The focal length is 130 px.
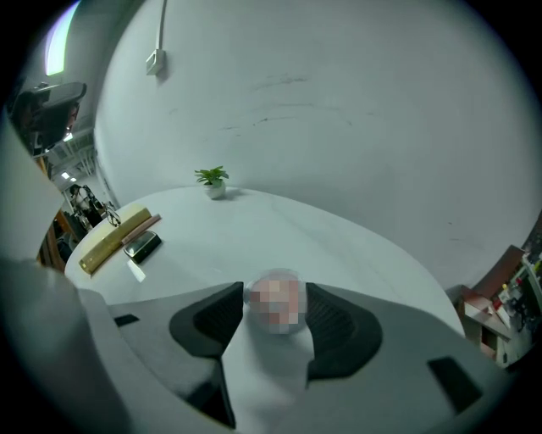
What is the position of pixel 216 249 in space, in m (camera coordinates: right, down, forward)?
(-0.085, 0.045, 0.181)

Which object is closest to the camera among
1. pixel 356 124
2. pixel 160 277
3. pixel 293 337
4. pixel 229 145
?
pixel 293 337

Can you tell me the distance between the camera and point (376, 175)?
0.794 feet

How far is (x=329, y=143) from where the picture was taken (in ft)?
0.813

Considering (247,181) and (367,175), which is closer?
(367,175)

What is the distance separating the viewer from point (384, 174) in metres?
0.232

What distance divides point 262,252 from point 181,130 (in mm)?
527

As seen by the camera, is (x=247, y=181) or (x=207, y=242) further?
(x=247, y=181)

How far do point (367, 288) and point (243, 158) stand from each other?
384mm

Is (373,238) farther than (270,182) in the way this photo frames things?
No

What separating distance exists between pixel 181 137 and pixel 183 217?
0.344 m

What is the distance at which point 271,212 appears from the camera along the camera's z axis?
0.820 feet

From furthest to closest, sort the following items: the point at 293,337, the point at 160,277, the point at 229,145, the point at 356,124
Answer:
the point at 229,145
the point at 356,124
the point at 160,277
the point at 293,337

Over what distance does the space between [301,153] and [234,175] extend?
21.1 centimetres

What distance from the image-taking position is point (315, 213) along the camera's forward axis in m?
0.233

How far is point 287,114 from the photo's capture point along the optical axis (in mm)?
242

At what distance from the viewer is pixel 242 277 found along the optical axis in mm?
140

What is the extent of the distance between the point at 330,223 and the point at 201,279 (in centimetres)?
21.0

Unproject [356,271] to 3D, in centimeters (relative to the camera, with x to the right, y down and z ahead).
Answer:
(9.9, 6.1, 12.9)

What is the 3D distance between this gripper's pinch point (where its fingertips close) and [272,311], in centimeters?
2.9

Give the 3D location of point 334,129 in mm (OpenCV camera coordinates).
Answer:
(134, -197, 227)

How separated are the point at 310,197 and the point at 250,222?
0.589 ft

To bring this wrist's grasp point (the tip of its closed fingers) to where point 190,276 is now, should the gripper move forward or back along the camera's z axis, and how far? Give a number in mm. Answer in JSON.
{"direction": "forward", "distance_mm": 36}

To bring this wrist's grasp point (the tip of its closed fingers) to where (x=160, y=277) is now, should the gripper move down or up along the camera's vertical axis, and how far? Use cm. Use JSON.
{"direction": "down", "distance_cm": 3.0}

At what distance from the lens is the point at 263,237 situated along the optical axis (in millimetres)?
193

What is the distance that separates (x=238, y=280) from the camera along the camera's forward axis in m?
0.137

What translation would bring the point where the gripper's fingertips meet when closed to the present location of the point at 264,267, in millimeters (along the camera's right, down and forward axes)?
(-3, 5, 43)
